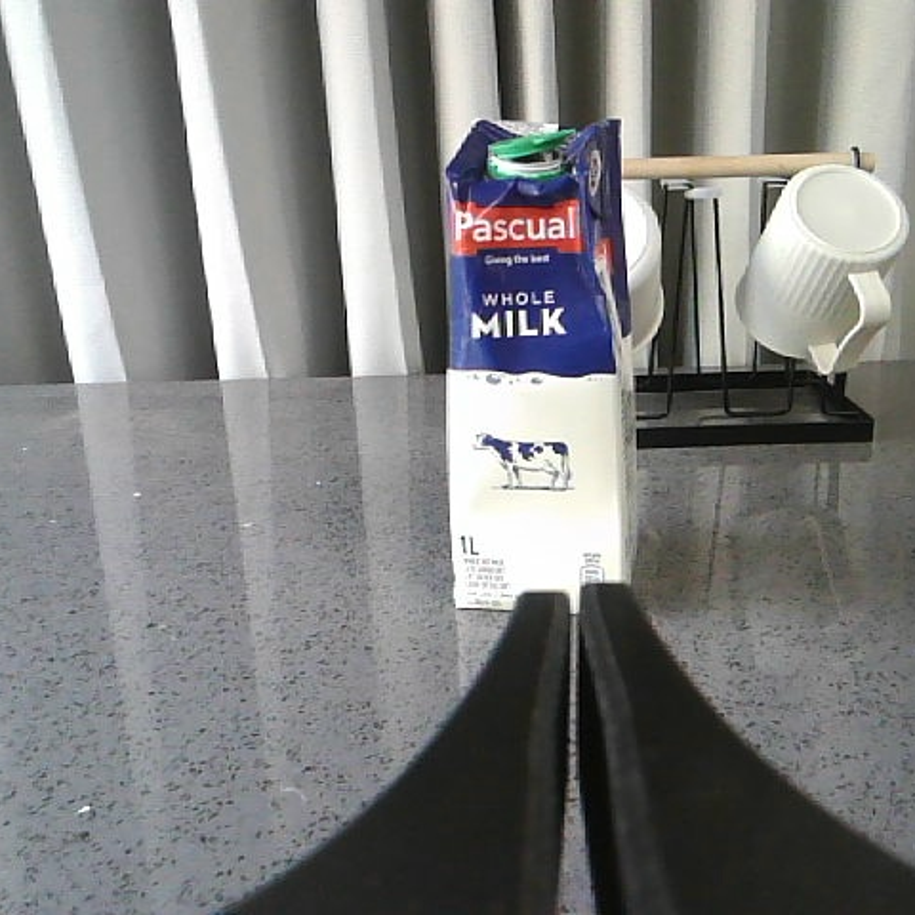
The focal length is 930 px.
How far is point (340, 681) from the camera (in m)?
0.36
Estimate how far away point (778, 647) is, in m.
0.38
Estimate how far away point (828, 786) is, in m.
0.30
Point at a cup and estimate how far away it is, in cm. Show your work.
Position in the image: (813, 300)
Opposite edges: (787, 355), (872, 176)
Span in the image = sqrt((872 - 787)**2 + (355 - 176)**2) = 198 px
Physical span ~ 11.9 cm
Distance from the camera = focal length * physical span / span in the image = 930 * 11.9 / 198 = 55.9 cm
